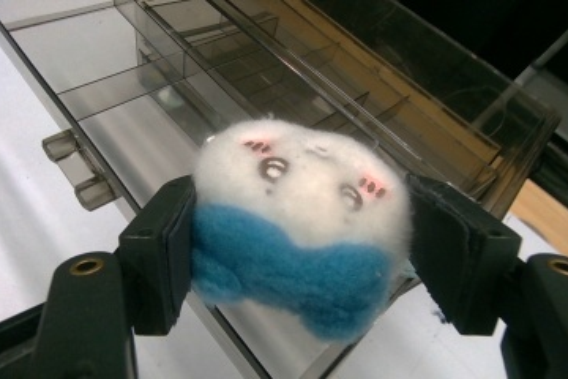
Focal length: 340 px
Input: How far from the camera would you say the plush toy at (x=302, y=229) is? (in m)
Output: approx. 0.076 m
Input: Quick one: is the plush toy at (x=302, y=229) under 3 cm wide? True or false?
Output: false
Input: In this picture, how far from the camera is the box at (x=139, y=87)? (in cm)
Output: approx. 16.7 cm
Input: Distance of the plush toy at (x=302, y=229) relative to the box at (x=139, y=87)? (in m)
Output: approx. 0.130 m
